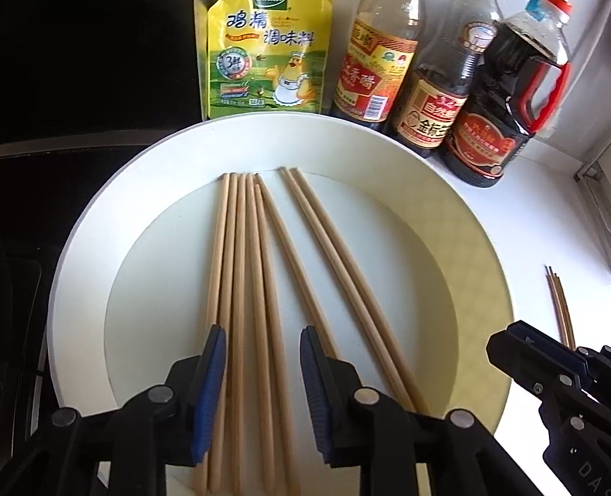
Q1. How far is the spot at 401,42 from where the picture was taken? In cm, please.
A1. The photo places the spot at 401,42 at a depth of 23.5 cm.

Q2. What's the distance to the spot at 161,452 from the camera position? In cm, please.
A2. The z-distance from the camera to the spot at 161,452 is 5.9 cm.

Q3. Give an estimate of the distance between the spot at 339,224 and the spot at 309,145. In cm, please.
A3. In the real scene, the spot at 339,224 and the spot at 309,145 are separated by 6.8 cm, point to point.

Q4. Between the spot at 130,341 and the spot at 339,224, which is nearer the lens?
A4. Of the spot at 339,224 and the spot at 130,341, the one in front from the camera's view is the spot at 130,341.

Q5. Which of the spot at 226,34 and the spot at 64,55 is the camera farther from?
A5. Looking at the spot at 226,34 and the spot at 64,55, the one further back is the spot at 226,34.

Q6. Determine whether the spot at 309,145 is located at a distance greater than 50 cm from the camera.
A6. Nope

